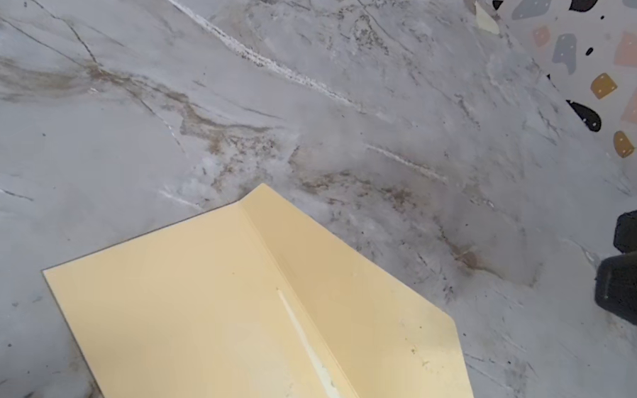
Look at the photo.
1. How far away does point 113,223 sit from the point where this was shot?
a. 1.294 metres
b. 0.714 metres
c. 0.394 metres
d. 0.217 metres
d
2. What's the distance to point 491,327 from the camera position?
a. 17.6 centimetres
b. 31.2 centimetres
b
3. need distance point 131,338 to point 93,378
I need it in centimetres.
2.3 centimetres
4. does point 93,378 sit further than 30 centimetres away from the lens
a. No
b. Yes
a
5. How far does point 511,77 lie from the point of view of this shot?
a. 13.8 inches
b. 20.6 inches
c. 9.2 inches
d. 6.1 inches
b
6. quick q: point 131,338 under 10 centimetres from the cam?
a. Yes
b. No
b
